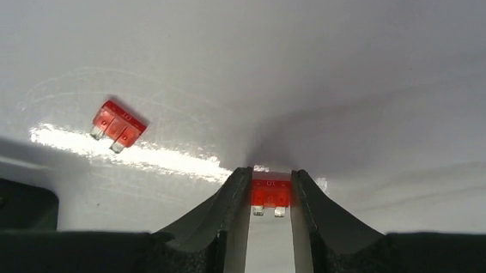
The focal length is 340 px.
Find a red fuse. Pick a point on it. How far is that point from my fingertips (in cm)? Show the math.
Where the fingertips would meet: at (264, 176), depth ~ 14.9 cm
Red fuse: at (113, 122), depth ~ 14.0 cm
Ahead = object depth - fingertip depth = 14.0 - 14.9 = -0.9 cm
Right of the fingertips ~ -6.3 cm
Down from the fingertips ~ -2.3 cm
Straight-line distance = sqrt(ahead**2 + right**2 + down**2) = sqrt((-0.9)**2 + (-6.3)**2 + (-2.3)**2) = 6.8 cm
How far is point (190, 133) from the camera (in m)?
0.147
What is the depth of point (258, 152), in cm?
15.1
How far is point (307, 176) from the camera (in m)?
0.130
